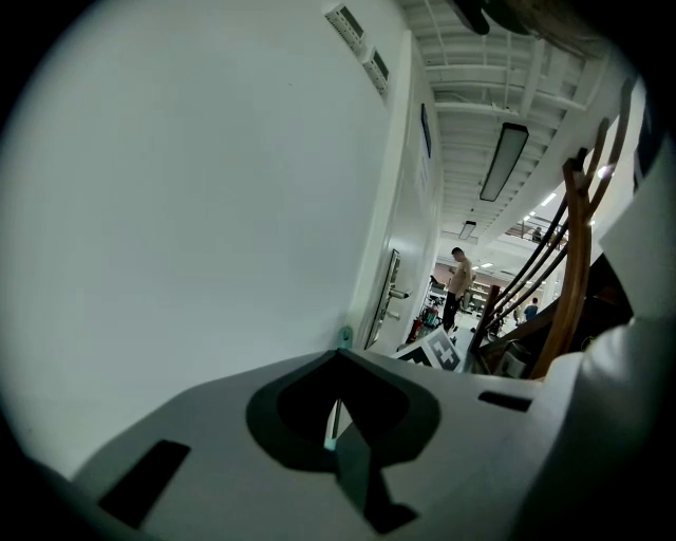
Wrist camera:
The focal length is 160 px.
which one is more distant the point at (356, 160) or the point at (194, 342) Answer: The point at (356, 160).
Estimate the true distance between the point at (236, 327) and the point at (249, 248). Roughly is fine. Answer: 68 millimeters.
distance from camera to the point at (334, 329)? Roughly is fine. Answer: 282 millimeters.
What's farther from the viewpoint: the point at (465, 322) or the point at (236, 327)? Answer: The point at (465, 322).
